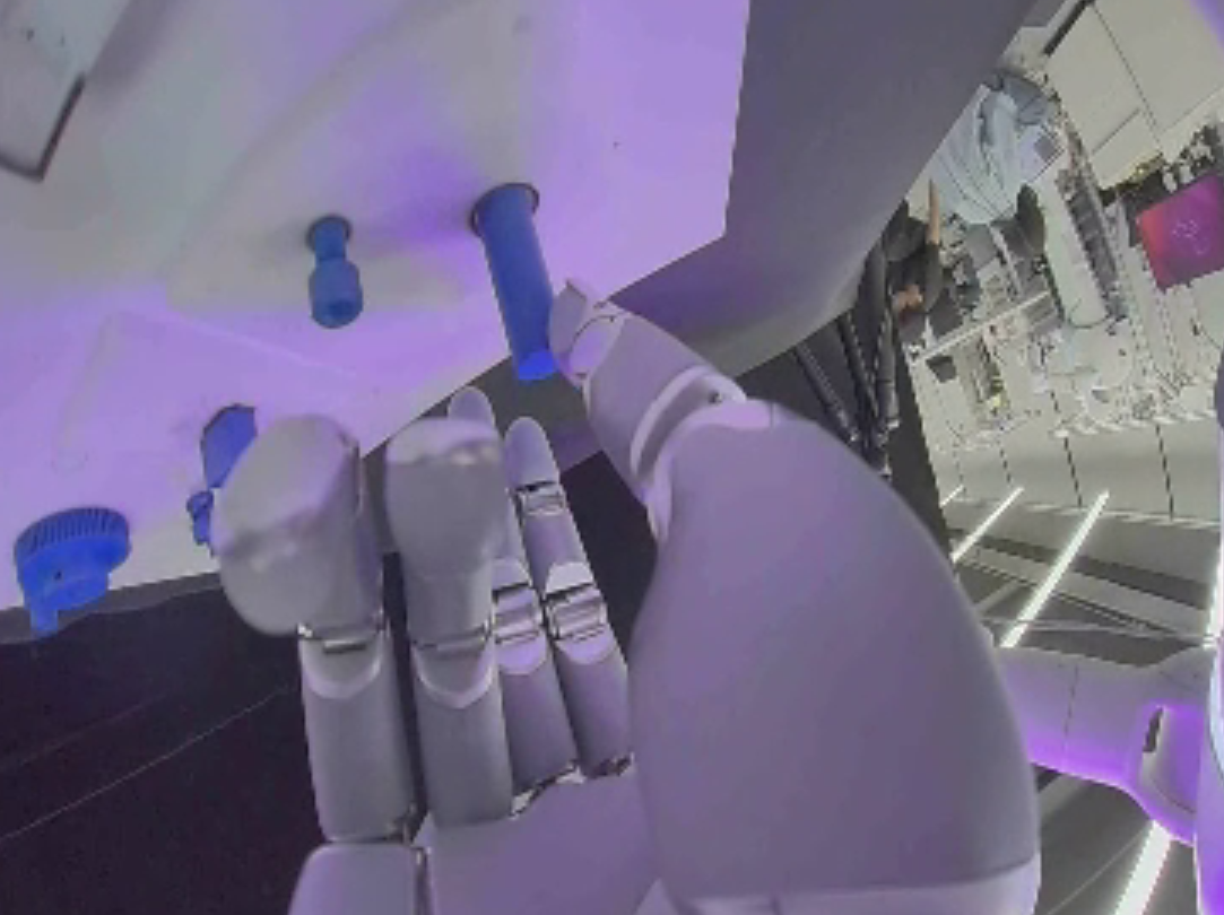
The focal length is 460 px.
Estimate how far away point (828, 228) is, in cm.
27.6
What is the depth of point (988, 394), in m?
2.932
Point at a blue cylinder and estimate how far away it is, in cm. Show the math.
Pixel: (503, 215)
Edge pixels: (502, 188), (529, 376)
Apparent span = √((529 − 502)² + (376 − 188)²) = 190 px
Actual span ≈ 4.6 cm
Distance = focal length × actual span / apparent span = 460 × 4.6 / 190 = 11.1 cm
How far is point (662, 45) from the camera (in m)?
0.098
